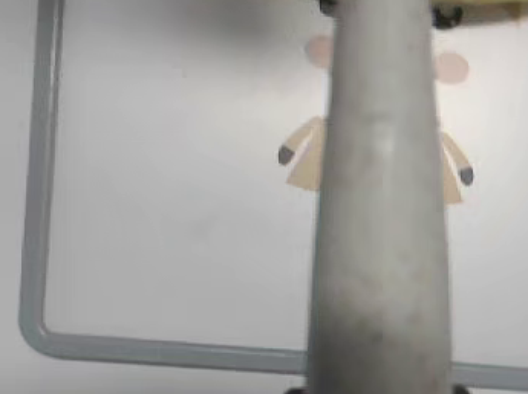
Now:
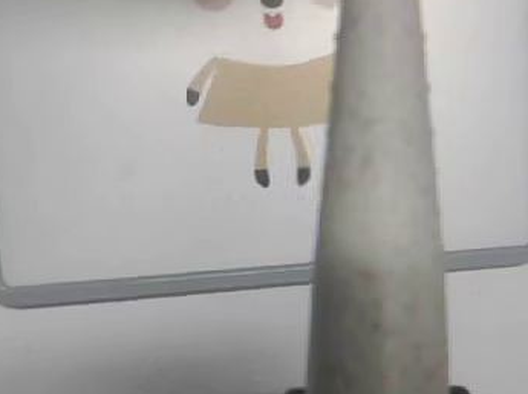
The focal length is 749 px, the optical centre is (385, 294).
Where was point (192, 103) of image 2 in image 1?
[283, 162]
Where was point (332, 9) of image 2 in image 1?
[451, 84]
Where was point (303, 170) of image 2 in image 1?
hidden
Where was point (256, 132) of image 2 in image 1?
hidden
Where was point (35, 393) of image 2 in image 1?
out of view
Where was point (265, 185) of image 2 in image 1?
hidden
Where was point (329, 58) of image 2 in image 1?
[440, 135]
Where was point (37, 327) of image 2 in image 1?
[76, 383]
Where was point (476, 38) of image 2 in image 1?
out of view
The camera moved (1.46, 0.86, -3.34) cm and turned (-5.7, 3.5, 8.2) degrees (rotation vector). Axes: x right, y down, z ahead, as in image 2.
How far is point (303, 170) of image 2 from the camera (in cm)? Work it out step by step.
Match in image 1: hidden, so can't triangulate
Depth ≈ 29.3 cm
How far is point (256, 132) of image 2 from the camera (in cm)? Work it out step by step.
Match in image 1: hidden, so can't triangulate
Depth ≈ 28.7 cm
